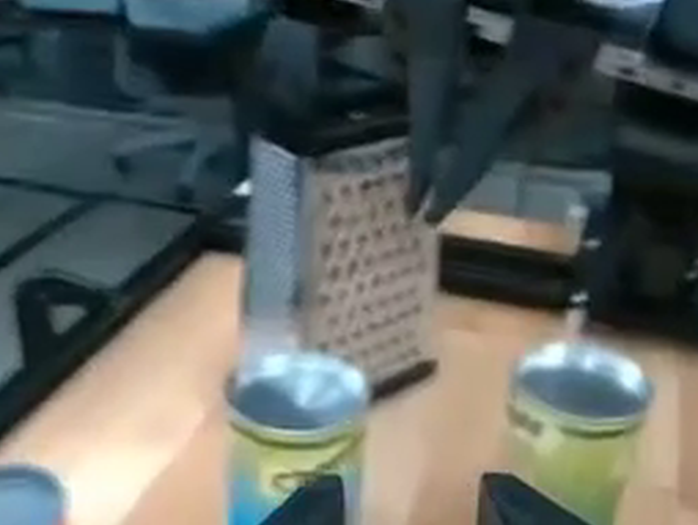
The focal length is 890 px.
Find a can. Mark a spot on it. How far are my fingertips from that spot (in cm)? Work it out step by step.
Where the fingertips would meet: pixel (406, 508), depth ≈ 11.0 cm
Can: pixel (295, 394), depth ≈ 41.9 cm
Ahead = object depth - fingertip depth = 41.9 - 11.0 = 30.9 cm
Right of the fingertips ≈ -2.3 cm
Down from the fingertips ≈ 0.0 cm
Straight-line distance = √(ahead² + right² + down²) = √(30.9² + (-2.3)² + 0.0²) = 31.0 cm
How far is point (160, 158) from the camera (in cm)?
355.3
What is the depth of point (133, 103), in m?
3.76
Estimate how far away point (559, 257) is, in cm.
74.1
